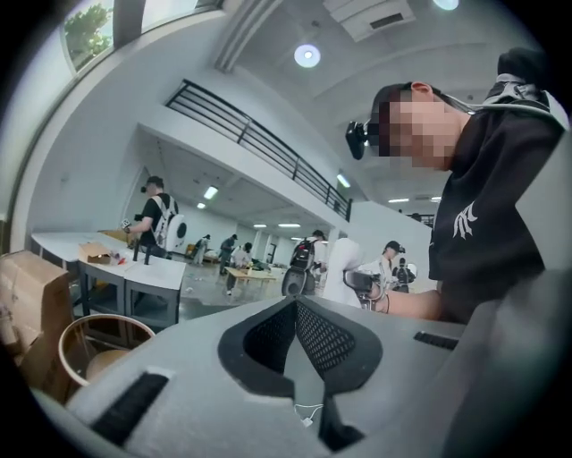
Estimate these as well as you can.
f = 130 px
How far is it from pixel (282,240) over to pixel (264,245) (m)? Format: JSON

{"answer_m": 0.78}

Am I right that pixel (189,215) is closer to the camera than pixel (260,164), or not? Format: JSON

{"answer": false}

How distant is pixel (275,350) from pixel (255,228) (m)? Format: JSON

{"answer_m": 5.95}

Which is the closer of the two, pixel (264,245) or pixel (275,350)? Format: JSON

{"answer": "pixel (275,350)"}

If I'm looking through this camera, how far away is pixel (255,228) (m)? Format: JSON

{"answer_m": 5.82}

